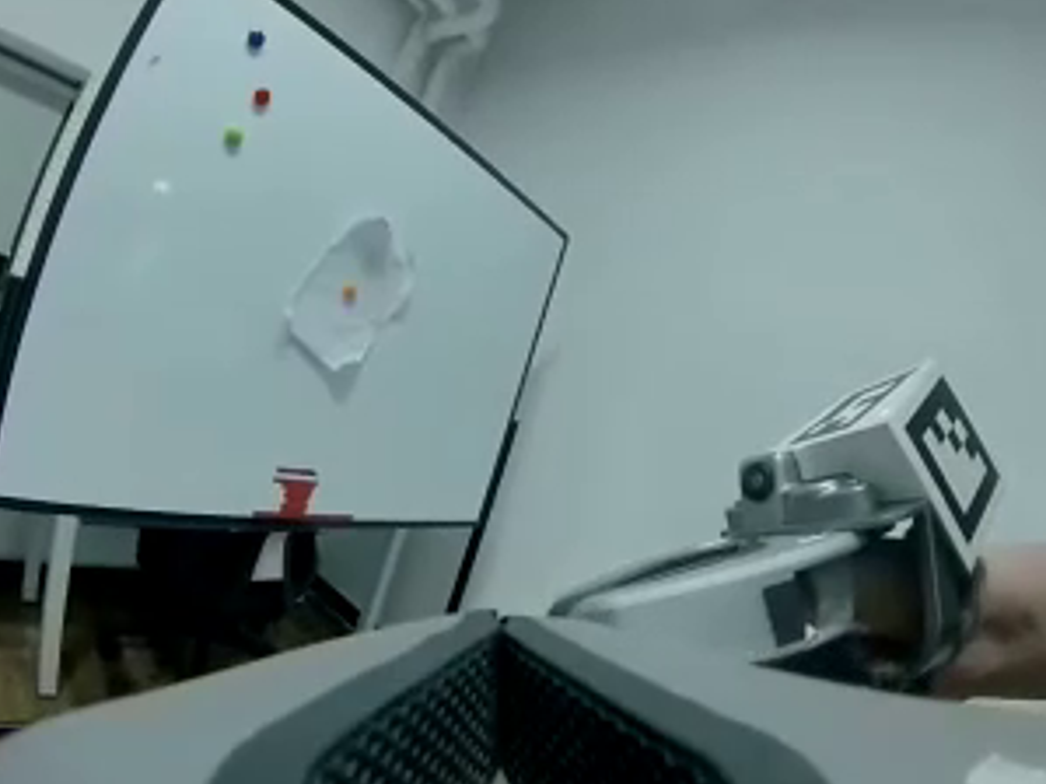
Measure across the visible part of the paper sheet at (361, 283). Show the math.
Real span ≈ 28.9 cm
Edge pixels: (307, 351), (397, 239)
Apparent span = √((397 − 307)² + (351 − 239)²) = 144 px
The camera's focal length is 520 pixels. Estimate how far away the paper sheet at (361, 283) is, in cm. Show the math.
Distance from the camera = focal length × real span ÷ apparent span = 520 × 28.9 ÷ 144 = 104.4 cm
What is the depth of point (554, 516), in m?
1.828
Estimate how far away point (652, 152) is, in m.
1.908
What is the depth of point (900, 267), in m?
1.361
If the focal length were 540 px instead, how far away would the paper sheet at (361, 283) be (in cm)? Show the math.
Distance from the camera = focal length × real span ÷ apparent span = 540 × 28.9 ÷ 144 = 108.4 cm
